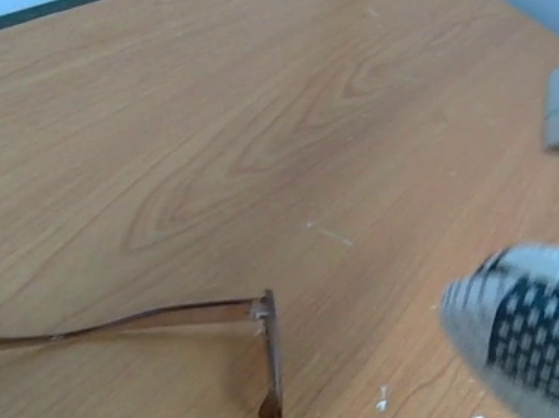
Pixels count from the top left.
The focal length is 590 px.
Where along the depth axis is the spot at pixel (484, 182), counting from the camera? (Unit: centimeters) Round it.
47 cm

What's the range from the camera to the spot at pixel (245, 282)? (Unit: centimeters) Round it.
35 cm

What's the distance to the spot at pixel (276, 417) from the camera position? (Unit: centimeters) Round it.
27 cm

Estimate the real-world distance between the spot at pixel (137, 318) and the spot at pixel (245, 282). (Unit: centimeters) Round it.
7 cm

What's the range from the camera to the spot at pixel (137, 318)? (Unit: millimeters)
306 mm

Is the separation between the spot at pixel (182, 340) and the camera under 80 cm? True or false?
True

